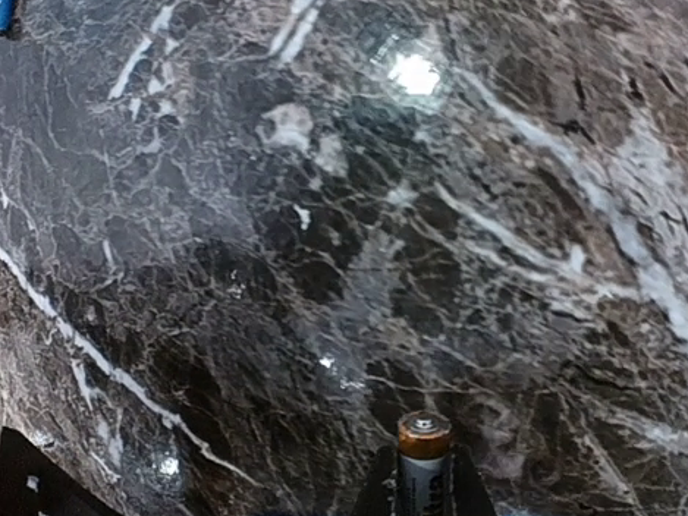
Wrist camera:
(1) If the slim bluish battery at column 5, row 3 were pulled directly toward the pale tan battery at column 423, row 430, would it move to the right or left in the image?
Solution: right
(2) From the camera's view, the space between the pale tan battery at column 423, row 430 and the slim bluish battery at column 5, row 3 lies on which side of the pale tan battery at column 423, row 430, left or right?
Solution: left
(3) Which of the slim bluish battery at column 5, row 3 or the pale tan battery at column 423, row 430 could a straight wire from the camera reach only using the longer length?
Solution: the slim bluish battery
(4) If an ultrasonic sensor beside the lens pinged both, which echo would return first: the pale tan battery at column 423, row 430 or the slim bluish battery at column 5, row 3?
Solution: the pale tan battery
